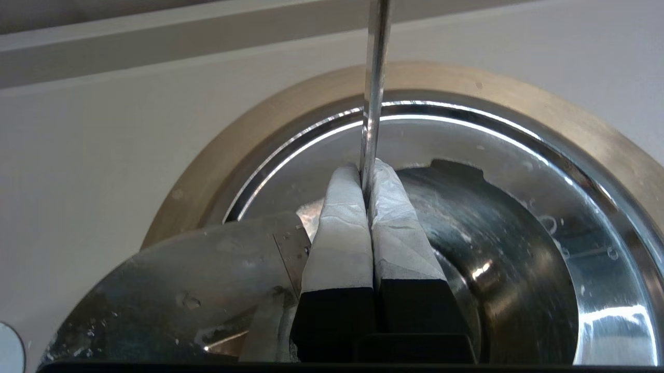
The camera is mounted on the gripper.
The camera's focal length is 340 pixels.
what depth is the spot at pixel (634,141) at about 8.5 inches
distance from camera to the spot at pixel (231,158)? about 8.4 inches
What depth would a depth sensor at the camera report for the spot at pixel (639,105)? about 9.0 inches
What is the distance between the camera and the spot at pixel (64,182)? about 8.6 inches
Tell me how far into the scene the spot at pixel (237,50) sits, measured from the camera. about 10.5 inches
